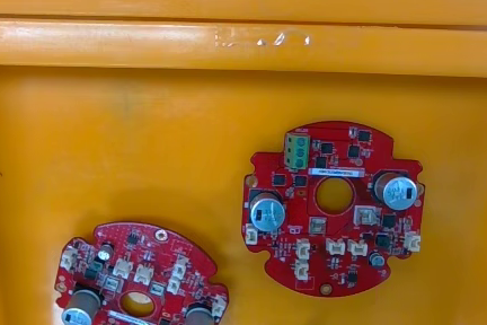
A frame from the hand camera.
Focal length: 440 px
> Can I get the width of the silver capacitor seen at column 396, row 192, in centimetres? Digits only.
2.1
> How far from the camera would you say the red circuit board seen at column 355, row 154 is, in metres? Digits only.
0.221
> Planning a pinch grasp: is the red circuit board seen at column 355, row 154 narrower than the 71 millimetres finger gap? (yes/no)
No.
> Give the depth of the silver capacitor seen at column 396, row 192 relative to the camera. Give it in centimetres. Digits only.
20.7
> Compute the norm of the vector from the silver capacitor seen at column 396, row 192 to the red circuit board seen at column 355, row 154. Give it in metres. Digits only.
0.028
